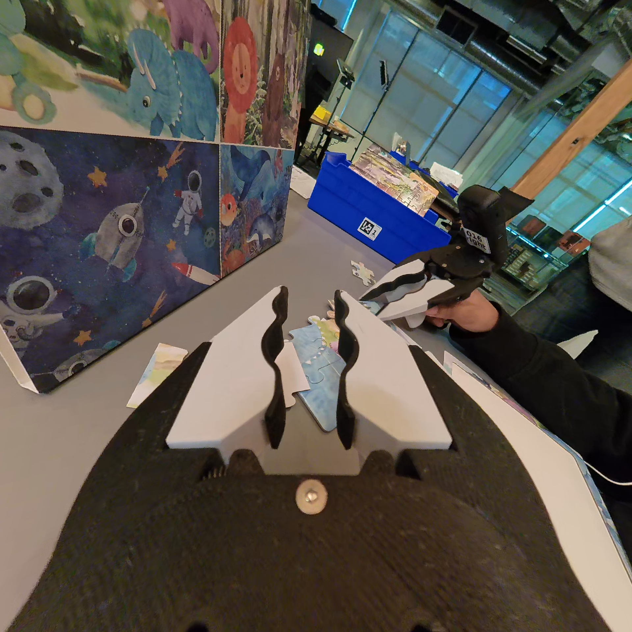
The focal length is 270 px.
| camera range to the blue plastic bin seen at column 369, row 212 | 51 centimeters |
| measured distance the spot at pixel column 273, row 122 to the smooth grey desk seen at column 85, row 427 | 28 centimeters |
| distance from camera to the smooth grey desk seen at column 85, row 427 | 13 centimeters |
| the spot at pixel column 46, row 184 depth from viewpoint | 10 centimeters |
| nearer to lens (the spot at pixel column 460, row 406 / the spot at pixel column 131, row 33) | the spot at pixel column 460, row 406 |
